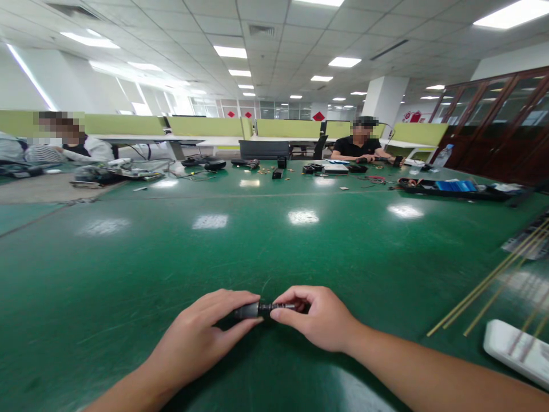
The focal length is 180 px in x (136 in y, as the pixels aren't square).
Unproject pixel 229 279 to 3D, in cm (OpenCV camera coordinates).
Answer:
(-8.8, 19.9, 37.4)

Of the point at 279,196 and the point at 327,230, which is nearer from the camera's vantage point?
the point at 327,230

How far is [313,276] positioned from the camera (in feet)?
1.195

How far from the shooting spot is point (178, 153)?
4246 millimetres

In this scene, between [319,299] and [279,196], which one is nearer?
[319,299]

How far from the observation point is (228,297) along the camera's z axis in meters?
0.252

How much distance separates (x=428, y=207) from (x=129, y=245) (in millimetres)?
992

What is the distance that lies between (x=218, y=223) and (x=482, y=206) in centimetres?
104.1

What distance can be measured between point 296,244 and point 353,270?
0.523 feet

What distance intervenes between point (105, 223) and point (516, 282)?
103.7 centimetres

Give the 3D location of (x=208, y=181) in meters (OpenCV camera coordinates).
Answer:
(-0.339, -0.171, 0.988)

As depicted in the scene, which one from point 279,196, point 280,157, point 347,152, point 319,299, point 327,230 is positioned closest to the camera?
point 319,299

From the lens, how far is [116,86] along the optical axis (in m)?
7.198

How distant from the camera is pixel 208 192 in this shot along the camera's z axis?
84.0 cm

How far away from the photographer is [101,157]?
1.788m

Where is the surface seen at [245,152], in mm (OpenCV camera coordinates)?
(-245, -620, 1617)

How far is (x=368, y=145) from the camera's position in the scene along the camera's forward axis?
1.568 m

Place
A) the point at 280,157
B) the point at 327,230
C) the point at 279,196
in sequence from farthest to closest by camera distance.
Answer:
the point at 280,157, the point at 279,196, the point at 327,230

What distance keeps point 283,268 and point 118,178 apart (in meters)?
1.057

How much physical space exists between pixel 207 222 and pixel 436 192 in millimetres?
1001

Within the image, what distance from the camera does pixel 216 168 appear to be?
1151 mm

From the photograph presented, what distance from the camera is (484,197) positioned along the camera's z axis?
702 mm
